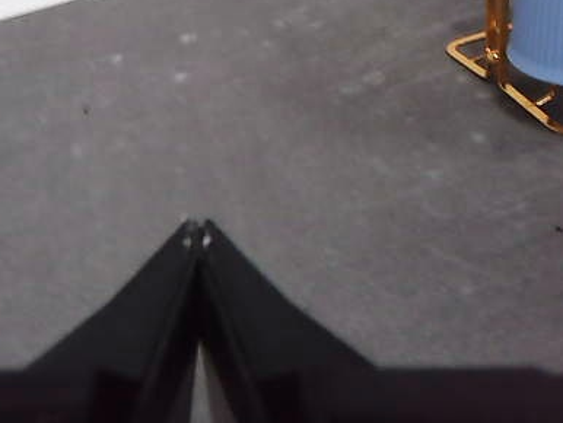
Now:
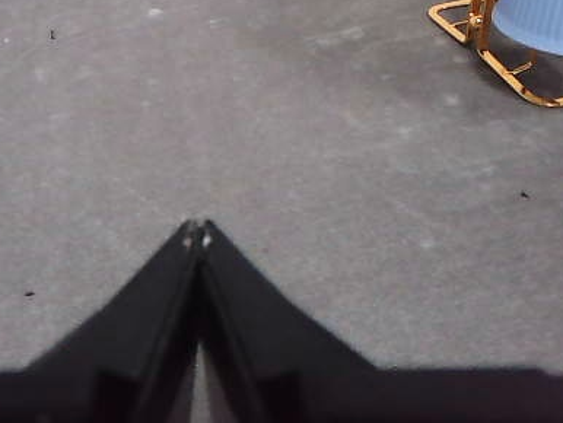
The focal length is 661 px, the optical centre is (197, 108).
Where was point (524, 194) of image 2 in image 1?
[559, 229]
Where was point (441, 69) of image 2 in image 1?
[464, 106]
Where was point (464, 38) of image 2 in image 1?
[485, 73]
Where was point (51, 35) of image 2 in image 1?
[85, 111]
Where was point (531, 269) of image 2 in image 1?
out of view
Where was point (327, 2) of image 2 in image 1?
[346, 49]
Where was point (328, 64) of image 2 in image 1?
[353, 113]
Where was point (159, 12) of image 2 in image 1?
[185, 76]
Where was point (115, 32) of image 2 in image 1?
[145, 101]
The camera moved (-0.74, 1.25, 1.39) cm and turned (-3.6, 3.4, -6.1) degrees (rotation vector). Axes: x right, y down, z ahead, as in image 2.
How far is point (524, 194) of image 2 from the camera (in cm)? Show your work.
Same point in image 1: (559, 229)
Lens distortion: small
Corrected for the turn = (559, 229) rotated by (3.6, -3.4, 6.1) degrees = (494, 218)
Disparity in x = 494 - 524 = -30 px
Pixels from centre = 494 - 197 = 297 px
Depth = (focal length * move right - pixels from centre * move ahead) / disparity = (661 * (-0.74) - 297 * 1.39) / (-30) = (-489.14 - 412.83) / (-30) = -901.97 / (-30) = 30.1 cm
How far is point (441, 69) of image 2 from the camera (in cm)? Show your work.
Same point in image 1: (464, 106)
Lens distortion: small
Corrected for the turn = (464, 106) rotated by (3.6, -3.4, 6.1) degrees = (421, 91)
Disparity in y = 91 - 69 = 22 px
Pixels from centre = 91 - 108 = -17 px
Depth = (focal length * move down - pixels from centre * move ahead) / disparity = (661 * 1.25 - (-17) * 1.39) / 22 = (826.25 - (-23.63)) / 22 = 849.88 / 22 = 38.6 cm
